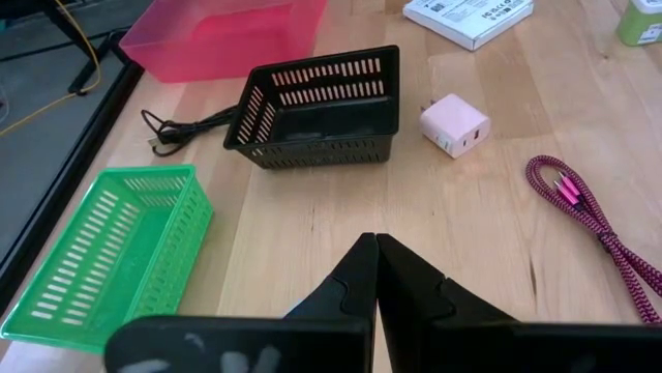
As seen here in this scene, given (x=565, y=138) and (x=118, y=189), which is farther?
(x=118, y=189)

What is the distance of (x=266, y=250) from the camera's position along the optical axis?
29.0 centimetres

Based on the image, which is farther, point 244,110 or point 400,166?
point 244,110

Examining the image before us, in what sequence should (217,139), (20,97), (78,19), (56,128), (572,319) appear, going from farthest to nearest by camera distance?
1. (78,19)
2. (20,97)
3. (56,128)
4. (217,139)
5. (572,319)

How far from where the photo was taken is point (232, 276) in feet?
0.932

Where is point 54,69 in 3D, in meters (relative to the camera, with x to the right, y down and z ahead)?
(-2.293, -0.983, 2.713)

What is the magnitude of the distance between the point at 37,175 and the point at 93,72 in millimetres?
995

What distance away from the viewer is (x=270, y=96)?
1.196ft

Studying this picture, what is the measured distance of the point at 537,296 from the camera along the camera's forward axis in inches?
8.57

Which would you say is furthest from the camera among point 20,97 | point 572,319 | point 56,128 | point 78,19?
point 78,19

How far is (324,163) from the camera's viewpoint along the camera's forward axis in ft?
1.030

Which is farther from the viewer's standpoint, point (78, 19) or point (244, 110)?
point (78, 19)

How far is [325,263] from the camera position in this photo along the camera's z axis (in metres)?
0.269

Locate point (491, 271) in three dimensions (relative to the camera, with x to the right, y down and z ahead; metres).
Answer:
(0.110, 0.057, 0.233)

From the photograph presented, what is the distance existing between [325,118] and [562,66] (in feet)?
0.773

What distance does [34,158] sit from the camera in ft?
6.731

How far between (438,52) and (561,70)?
0.123 m

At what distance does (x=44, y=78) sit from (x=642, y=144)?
3635 mm

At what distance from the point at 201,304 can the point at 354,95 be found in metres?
0.247

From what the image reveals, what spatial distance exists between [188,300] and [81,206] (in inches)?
5.28

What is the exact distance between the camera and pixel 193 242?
0.297 m

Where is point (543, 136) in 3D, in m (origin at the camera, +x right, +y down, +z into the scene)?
(0.178, -0.046, 0.282)

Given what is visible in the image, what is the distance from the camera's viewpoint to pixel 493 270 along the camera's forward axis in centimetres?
23.3
